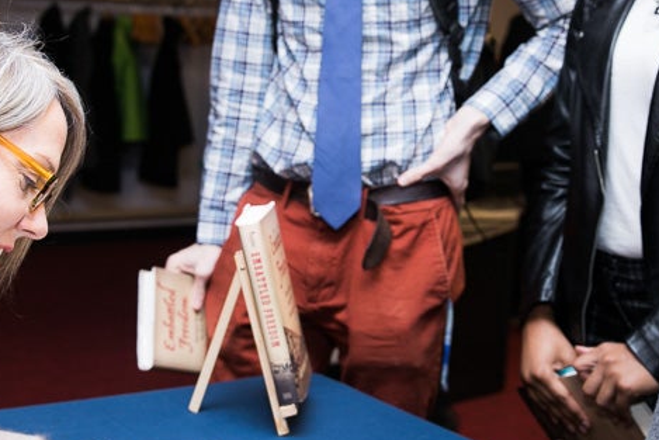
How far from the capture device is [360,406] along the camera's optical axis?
1.69m

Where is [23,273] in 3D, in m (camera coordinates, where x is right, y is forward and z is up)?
(-1.84, 6.48, -0.32)

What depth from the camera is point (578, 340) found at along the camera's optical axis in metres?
1.89

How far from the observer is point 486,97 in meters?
2.03

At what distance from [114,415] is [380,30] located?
34.0 inches

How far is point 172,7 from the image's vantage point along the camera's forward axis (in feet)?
25.2

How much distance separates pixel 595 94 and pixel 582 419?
1.77 ft

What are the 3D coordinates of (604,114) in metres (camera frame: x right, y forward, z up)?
(0.46, 1.85, 0.18)

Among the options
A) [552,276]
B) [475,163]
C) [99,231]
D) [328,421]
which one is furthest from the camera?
[99,231]

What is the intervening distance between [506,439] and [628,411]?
2.25m

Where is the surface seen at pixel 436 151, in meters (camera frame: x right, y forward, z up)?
(0.20, 2.02, 0.13)

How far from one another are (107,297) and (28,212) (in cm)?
489

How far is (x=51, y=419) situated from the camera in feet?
5.17

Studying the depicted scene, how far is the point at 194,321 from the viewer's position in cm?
188

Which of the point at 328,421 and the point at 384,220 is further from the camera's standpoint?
the point at 384,220

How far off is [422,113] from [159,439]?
0.82 m

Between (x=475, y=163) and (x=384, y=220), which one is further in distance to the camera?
(x=475, y=163)

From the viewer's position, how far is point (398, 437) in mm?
1542

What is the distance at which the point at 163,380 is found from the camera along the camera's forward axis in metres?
4.39

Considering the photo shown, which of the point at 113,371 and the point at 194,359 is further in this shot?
the point at 113,371

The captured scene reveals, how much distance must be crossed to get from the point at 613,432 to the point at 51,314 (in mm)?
4164

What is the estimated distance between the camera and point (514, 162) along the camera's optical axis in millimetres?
5575

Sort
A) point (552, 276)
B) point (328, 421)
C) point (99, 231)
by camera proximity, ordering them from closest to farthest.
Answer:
1. point (328, 421)
2. point (552, 276)
3. point (99, 231)
